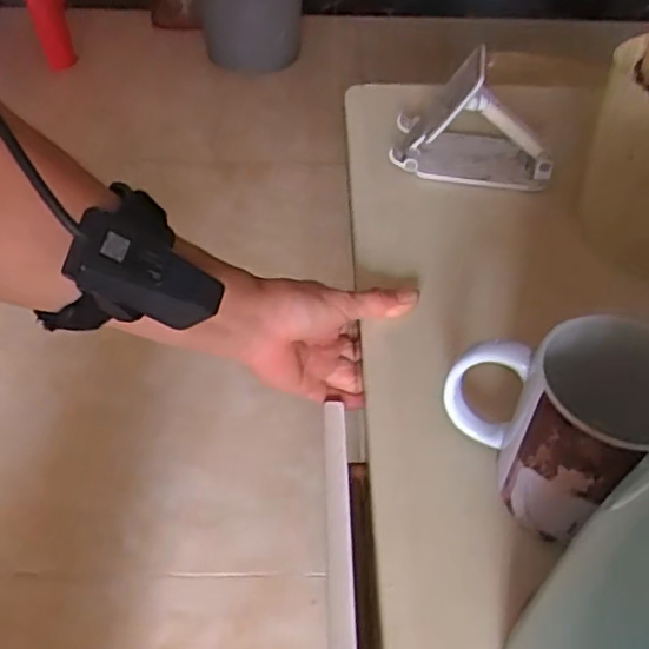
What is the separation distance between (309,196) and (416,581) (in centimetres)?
96.1

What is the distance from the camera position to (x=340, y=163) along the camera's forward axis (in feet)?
4.253

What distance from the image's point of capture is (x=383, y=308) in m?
0.471

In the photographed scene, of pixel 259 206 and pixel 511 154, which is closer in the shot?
pixel 511 154

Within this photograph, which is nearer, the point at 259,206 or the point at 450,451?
the point at 450,451

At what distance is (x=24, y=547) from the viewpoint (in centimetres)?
80.7

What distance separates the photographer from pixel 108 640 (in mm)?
742

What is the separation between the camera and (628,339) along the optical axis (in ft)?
1.105

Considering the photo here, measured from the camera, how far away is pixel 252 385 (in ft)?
3.060

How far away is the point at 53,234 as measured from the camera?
30.0 cm

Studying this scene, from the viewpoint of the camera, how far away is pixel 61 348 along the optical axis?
1015 millimetres

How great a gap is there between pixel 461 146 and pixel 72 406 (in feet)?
2.052

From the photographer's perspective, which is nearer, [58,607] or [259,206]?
[58,607]

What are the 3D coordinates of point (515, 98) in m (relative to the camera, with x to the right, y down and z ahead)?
(0.192, -0.227, 0.714)

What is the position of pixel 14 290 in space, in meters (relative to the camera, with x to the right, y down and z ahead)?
(-0.143, -0.016, 0.327)

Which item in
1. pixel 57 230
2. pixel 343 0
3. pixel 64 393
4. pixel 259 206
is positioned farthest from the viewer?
pixel 343 0

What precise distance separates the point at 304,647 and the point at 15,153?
2.006 feet

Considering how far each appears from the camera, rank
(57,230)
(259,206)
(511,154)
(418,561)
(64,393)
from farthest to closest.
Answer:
1. (259,206)
2. (64,393)
3. (511,154)
4. (418,561)
5. (57,230)

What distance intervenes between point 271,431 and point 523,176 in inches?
18.65

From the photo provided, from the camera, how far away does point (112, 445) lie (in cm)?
90.6

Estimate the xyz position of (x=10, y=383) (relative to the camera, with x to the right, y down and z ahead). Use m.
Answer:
(-0.433, 0.081, 0.976)

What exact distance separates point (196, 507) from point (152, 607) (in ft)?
0.398

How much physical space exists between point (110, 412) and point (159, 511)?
17.2 centimetres
